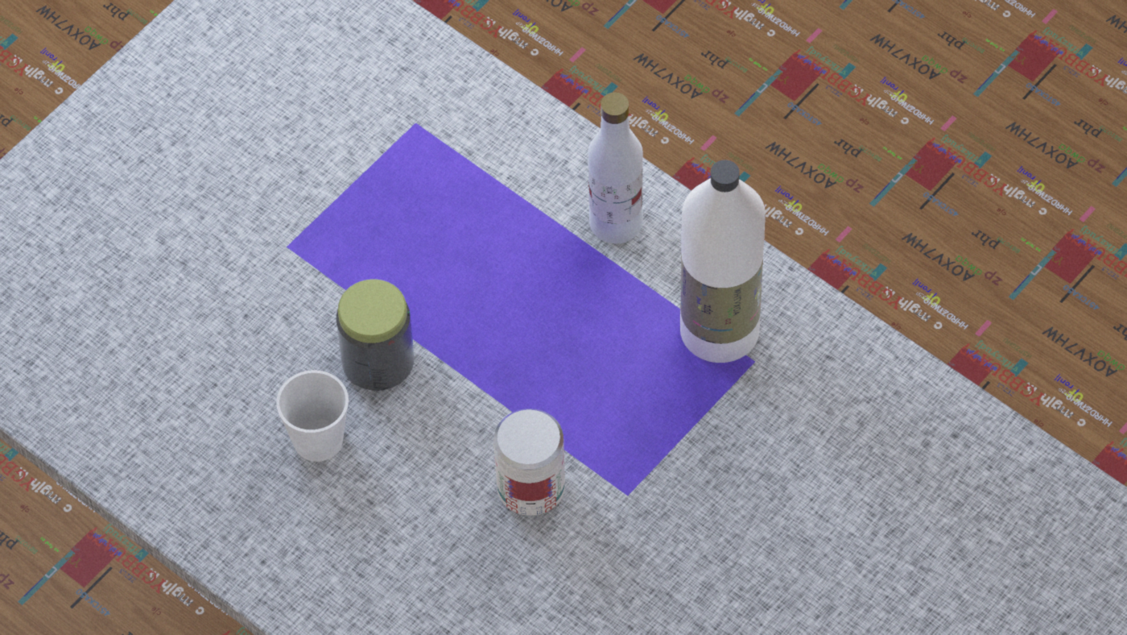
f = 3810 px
What depth does the camera see the can near [530, 462] at?
A) 208 cm
B) 108 cm
C) 401 cm
C
I'd like the distance from the camera to the cup near [314, 413].
A) 192 cm
B) 416 cm
C) 900 cm
D) 1950 cm
B
Which is the more distant of point [887, 267] and point [12, 242]?
A) point [12, 242]
B) point [887, 267]
B
Camera distance of the bottle near [721, 266]?
A) 774 cm
B) 403 cm
C) 2860 cm
D) 1488 cm
B
What's the range from the camera to point [1116, 564]?
A) 406 cm
B) 202 cm
A
Give the 3D distance separating the cup near [314, 413] and the can near [530, 462].
A) 13 cm
B) 19 cm
C) 28 cm
C
